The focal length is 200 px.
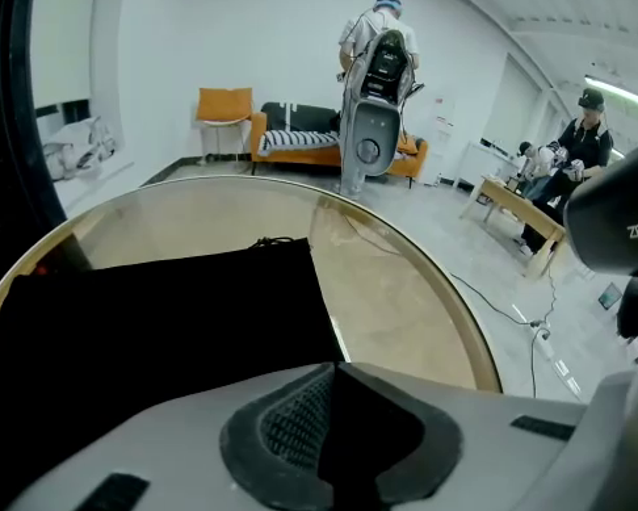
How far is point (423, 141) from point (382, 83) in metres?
1.075

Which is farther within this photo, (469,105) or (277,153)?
(469,105)

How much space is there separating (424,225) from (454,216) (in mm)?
637

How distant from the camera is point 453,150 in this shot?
8.090 feet

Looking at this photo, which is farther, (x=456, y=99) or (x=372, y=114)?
(x=456, y=99)

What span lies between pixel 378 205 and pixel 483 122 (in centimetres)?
279.4

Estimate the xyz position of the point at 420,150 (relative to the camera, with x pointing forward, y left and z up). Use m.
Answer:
(1.773, -1.040, 1.107)

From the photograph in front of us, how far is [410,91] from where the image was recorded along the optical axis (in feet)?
3.053

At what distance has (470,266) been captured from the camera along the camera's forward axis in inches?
42.58

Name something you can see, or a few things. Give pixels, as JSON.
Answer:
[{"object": "ceiling strip", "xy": [632, 92]}]

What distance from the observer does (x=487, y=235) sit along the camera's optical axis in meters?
1.499

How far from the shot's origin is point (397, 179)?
7.565ft

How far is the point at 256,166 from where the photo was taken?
1891 millimetres

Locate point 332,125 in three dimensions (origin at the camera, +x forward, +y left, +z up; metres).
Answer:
(1.938, -0.133, 1.418)

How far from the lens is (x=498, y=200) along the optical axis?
1267 mm

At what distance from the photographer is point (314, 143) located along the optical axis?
1.583 metres

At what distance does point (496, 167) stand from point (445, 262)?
2633 mm

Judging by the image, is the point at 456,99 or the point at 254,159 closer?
the point at 254,159
